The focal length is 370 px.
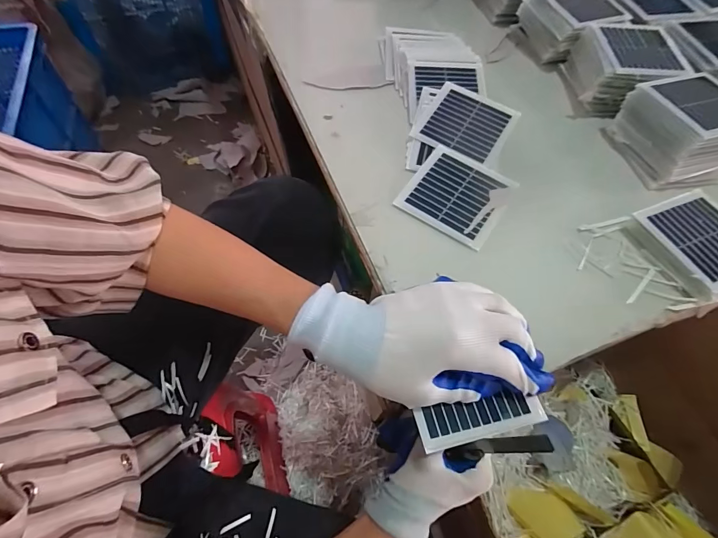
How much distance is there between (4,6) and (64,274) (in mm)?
1364

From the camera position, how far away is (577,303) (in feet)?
1.08

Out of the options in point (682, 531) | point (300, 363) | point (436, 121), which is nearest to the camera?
point (436, 121)

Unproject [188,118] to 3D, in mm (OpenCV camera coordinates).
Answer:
(-737, -651, 1600)

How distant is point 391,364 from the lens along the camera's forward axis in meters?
0.24

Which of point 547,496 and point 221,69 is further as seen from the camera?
point 221,69

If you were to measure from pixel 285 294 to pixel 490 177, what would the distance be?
24.9 centimetres

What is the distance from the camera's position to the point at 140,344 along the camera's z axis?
15.68 inches

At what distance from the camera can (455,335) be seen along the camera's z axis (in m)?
0.24

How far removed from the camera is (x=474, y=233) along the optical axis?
1.165 feet

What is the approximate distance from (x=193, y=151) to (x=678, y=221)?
1.53 m

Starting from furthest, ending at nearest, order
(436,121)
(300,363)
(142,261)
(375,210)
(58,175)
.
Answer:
(300,363) → (436,121) → (375,210) → (142,261) → (58,175)

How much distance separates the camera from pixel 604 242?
364mm

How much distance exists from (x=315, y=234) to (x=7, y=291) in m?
0.22

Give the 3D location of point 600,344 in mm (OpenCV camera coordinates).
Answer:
(204, 63, 313)

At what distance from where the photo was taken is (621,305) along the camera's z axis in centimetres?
32.8

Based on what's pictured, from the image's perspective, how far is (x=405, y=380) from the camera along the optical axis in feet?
0.80

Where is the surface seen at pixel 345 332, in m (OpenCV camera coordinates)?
(-0.009, 0.044, 0.253)

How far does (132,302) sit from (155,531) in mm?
204

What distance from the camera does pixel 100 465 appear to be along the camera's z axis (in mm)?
234

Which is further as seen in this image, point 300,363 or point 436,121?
point 300,363

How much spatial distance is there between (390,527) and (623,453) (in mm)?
680
